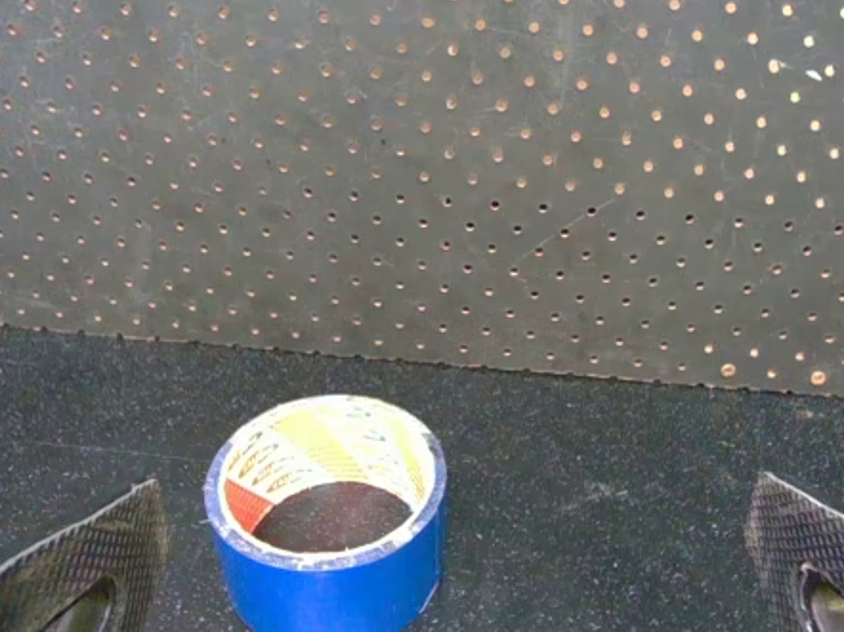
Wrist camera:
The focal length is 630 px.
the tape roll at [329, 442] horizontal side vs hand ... left
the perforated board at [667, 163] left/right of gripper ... right
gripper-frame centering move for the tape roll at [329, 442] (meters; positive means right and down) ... -0.06, 0.12
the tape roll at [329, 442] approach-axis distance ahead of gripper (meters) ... 0.14
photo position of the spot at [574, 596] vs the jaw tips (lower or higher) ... lower
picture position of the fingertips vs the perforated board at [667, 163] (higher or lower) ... lower
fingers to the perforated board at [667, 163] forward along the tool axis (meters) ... 0.24
